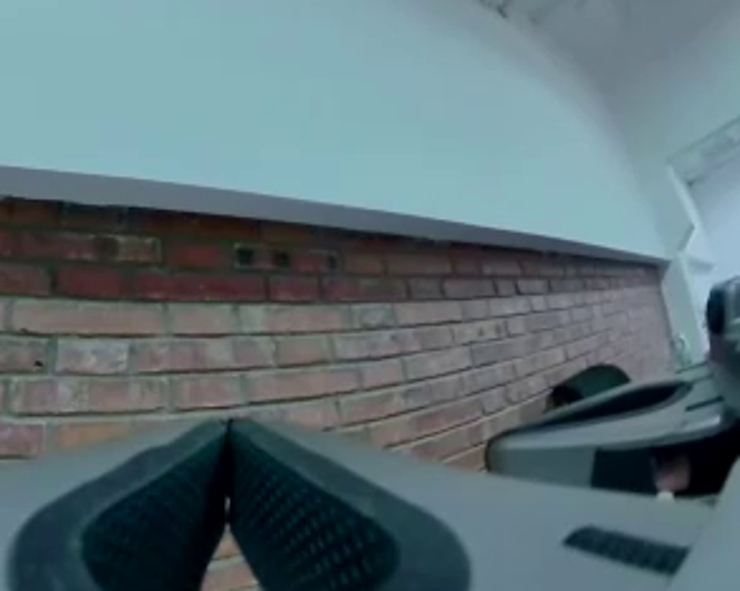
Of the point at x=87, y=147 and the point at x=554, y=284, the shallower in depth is the point at x=87, y=147.
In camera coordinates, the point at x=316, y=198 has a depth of 0.600m.
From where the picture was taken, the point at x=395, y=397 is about 0.790m away.
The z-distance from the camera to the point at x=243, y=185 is 0.514m.
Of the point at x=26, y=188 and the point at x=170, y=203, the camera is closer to the point at x=26, y=188.
